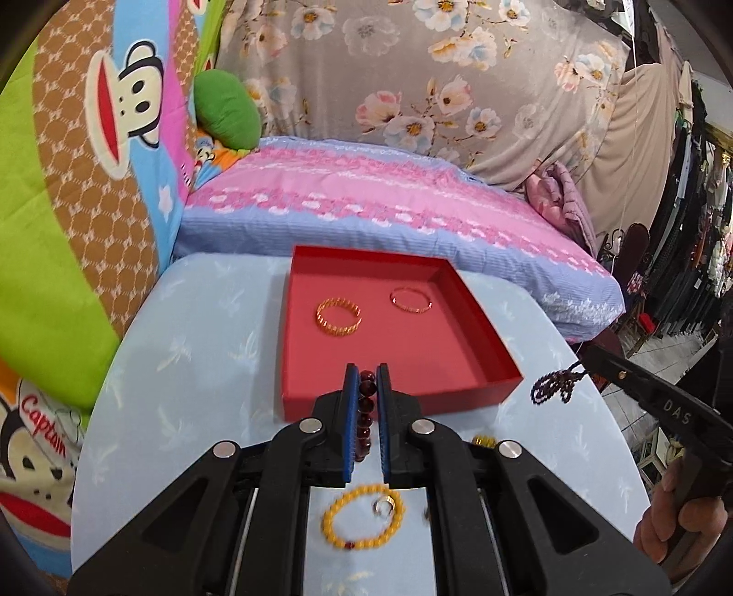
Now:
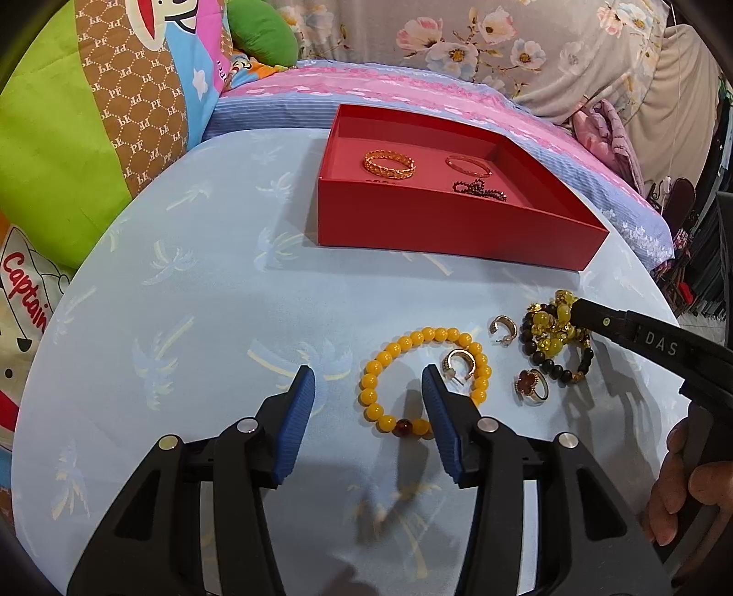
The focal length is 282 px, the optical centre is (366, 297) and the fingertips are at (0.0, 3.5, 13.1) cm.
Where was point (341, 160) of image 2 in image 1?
[297, 314]
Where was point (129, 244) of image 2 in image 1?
[135, 404]
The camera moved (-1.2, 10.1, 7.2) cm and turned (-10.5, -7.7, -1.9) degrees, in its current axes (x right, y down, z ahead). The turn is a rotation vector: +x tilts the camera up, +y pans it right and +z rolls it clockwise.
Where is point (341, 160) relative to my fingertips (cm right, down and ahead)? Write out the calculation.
Match in image 1: (297, 314)
Lens distortion: too large to triangulate
Depth by eye ≈ 27.7 cm
Right of the camera ≈ -2.7 cm
Down from the camera ≈ -14.7 cm
Offset = (right, down, depth) - fingertips = (-2.7, -14.7, 27.7) - (0.0, 3.5, 13.1) = (-2.7, -18.2, 14.6) cm
Would the fingertips close on that exact spot? no
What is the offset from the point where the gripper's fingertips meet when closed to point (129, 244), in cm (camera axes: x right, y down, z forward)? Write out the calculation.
Match in image 1: (135, 404)
Lens distortion: too large to triangulate
Depth by eye ≈ 16.4 cm
Right of the camera ≈ -19.0 cm
Down from the camera ≈ -4.3 cm
Offset = (right, down, depth) - fingertips = (-19.0, -4.3, 16.4) - (0.0, 3.5, 13.1) = (-19.0, -7.8, 3.3) cm
Would the fingertips close on that exact spot? no
